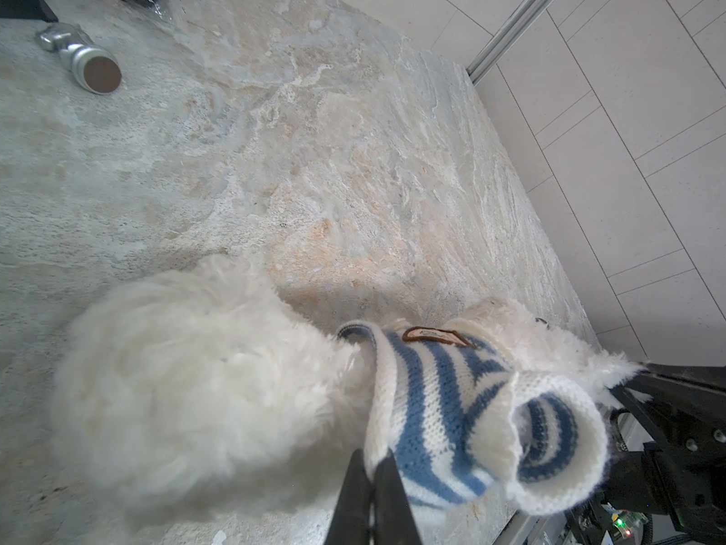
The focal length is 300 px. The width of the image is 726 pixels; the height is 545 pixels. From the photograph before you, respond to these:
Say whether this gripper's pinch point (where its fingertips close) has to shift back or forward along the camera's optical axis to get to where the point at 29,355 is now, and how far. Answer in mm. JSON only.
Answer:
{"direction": "forward", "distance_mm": 71}

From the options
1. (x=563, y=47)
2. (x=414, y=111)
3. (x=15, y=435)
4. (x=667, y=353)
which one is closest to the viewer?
(x=15, y=435)

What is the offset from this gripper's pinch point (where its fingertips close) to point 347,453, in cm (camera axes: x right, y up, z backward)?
(-0.7, -0.4, -1.3)

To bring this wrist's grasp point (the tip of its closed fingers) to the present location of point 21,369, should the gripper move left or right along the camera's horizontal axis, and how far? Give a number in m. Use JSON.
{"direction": "left", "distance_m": 0.177}

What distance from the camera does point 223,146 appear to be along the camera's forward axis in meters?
0.28

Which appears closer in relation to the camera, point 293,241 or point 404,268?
point 293,241

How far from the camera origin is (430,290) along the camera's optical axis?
36.0 centimetres

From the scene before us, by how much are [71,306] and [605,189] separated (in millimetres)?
809

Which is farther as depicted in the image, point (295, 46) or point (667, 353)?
point (667, 353)

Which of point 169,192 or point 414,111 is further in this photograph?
point 414,111

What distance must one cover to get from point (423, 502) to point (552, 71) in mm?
833

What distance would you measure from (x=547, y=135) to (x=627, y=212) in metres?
0.23

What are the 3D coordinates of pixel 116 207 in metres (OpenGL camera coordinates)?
(-0.167, 0.041, -0.213)

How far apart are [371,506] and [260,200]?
0.834 ft

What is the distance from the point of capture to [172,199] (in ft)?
0.78

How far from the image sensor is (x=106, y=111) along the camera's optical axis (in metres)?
0.24

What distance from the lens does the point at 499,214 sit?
550 millimetres

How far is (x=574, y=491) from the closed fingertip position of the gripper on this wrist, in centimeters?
7.0

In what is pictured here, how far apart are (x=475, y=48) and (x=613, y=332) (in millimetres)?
670

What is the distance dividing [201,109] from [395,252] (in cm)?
22.6

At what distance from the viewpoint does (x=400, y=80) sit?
53.0 centimetres

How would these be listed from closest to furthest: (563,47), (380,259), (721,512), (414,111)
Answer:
1. (721,512)
2. (380,259)
3. (414,111)
4. (563,47)

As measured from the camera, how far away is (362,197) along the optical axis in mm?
357

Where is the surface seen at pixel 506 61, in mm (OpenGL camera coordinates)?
(340, 463, -736)

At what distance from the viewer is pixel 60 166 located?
0.20m

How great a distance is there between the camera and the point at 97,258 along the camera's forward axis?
196 millimetres

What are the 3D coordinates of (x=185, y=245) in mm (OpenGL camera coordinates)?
(-130, 18, -228)
